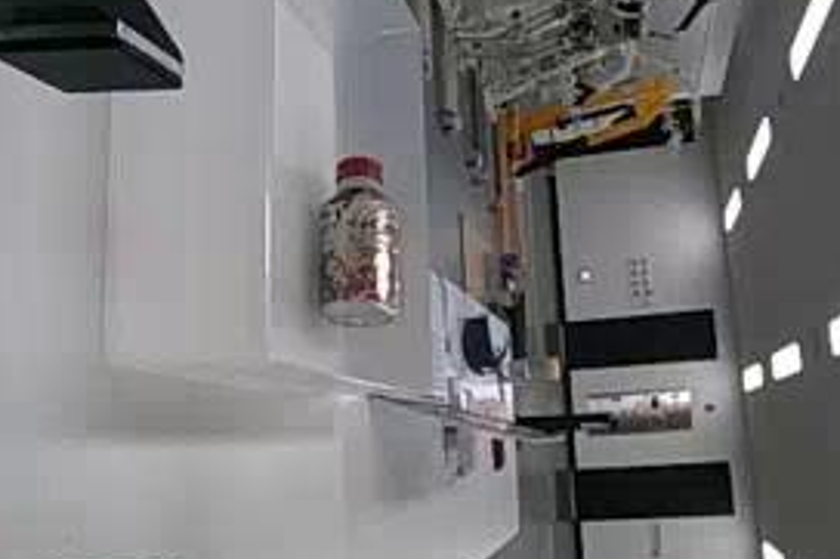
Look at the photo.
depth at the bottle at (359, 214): 517 mm.
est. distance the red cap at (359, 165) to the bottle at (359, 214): 49 mm.
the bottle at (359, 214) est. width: 63 mm.
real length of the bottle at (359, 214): 134 mm.
